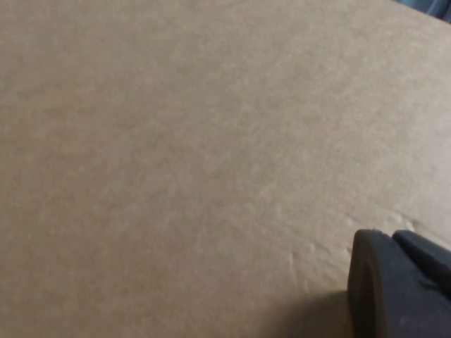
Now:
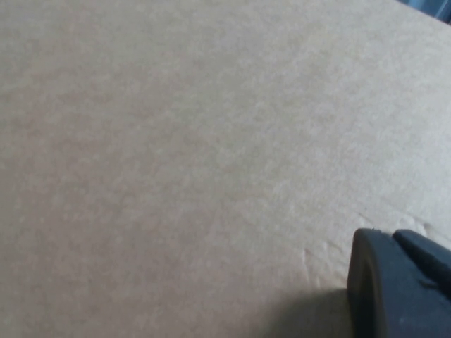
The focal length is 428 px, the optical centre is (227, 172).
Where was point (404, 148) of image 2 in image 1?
[390, 145]
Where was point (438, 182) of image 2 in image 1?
[425, 177]
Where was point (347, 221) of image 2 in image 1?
[334, 222]
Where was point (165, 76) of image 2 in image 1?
[150, 85]
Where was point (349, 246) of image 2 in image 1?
[338, 247]
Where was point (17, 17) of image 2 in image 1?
[1, 33]
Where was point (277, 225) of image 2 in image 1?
[264, 229]
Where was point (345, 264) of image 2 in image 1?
[334, 265]
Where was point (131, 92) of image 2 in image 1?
[116, 103]
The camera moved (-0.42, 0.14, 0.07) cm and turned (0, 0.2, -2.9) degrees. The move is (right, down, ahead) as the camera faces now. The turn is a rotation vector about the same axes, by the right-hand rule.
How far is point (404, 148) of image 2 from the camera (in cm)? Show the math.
In image 1: (390, 145)
Lens distortion: small
Without the rotation = (390, 145) rotated by (0, -0.2, 2.9) degrees = (389, 153)
Parallax in x = 389 − 404 = -15 px
Pixels from centre = 389 − 227 = 162 px
Depth = (focal length × move right − pixels from centre × move ahead) ÷ parallax = (428 × (-0.42) − 162 × 0.07) ÷ (-15) = (-179.76 − 11.34) ÷ (-15) = -191.1 ÷ (-15) = 12.7 cm
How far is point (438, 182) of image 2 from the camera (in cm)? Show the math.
In image 1: (425, 177)
Lens distortion: small
Without the rotation = (425, 177) rotated by (0, -0.2, 2.9) degrees = (423, 187)
Parallax in x = 423 − 438 = -15 px
Pixels from centre = 423 − 227 = 196 px
Depth = (focal length × move right − pixels from centre × move ahead) ÷ parallax = (428 × (-0.42) − 196 × 0.07) ÷ (-15) = (-179.76 − 13.72) ÷ (-15) = -193.48 ÷ (-15) = 12.9 cm
